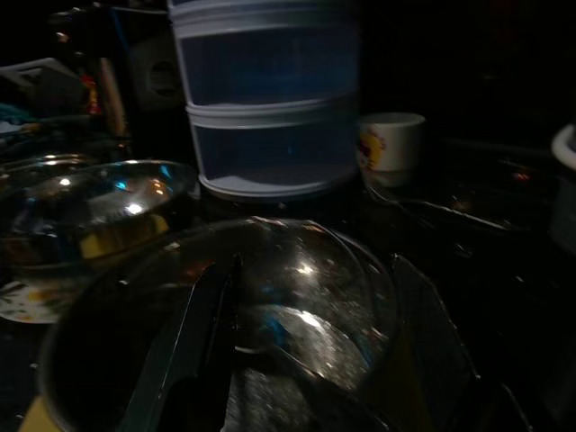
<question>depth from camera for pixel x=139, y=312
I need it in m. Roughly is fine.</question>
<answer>Approx. 0.23 metres</answer>
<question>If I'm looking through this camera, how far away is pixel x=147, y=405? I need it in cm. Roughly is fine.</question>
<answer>Approx. 6 centimetres</answer>
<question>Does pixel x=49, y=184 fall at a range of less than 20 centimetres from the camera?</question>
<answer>No</answer>
